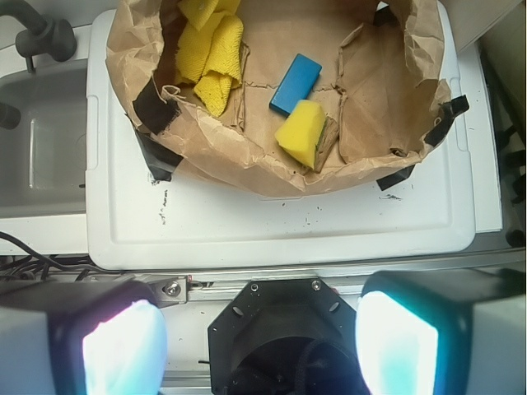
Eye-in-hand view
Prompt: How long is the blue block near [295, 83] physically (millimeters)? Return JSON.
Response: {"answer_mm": 64}

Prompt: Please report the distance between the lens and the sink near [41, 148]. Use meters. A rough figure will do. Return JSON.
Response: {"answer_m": 0.33}

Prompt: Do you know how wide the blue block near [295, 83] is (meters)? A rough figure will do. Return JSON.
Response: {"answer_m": 0.03}

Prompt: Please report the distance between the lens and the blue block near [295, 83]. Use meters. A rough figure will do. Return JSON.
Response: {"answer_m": 0.27}

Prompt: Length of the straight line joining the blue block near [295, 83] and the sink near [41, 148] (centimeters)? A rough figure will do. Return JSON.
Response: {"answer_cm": 32}

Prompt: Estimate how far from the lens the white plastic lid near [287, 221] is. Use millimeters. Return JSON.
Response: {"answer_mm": 279}

